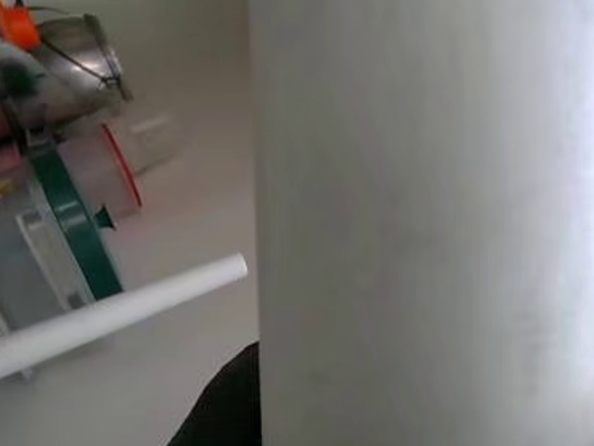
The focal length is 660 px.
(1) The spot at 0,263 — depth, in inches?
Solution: 40.4 inches
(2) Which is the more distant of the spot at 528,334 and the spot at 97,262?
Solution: The spot at 97,262
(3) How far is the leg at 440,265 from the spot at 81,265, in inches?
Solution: 40.4 inches
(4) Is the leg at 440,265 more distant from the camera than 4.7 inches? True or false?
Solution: False
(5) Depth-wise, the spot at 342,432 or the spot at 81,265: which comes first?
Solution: The spot at 342,432
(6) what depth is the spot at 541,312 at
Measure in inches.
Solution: 2.1 inches
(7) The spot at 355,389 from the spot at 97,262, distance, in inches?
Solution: 39.9 inches
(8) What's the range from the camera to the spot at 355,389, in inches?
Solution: 2.2 inches
